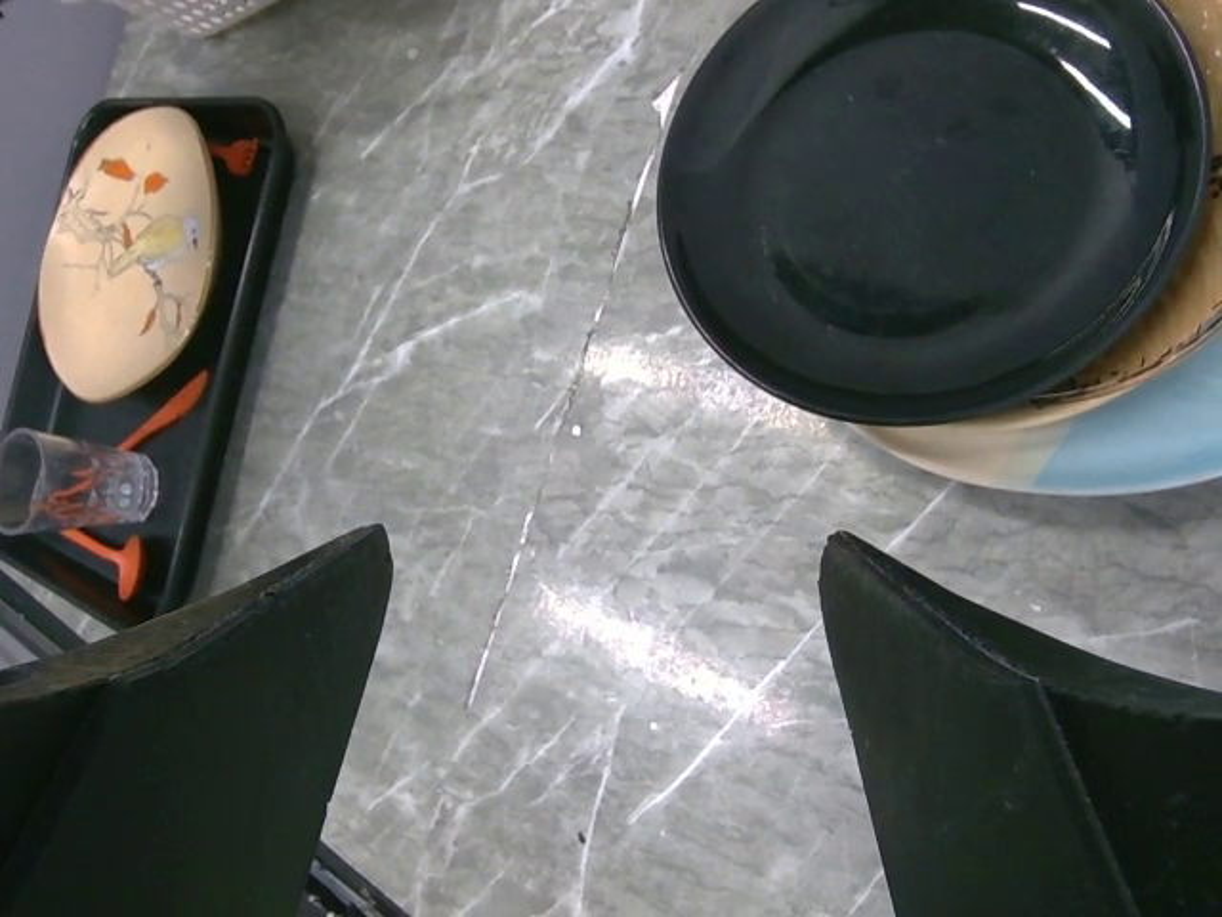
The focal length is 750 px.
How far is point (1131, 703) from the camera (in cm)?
6.5
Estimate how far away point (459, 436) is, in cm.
38.7
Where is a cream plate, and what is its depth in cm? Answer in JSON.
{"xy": [128, 258], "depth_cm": 52.7}
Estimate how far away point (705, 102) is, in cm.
24.1
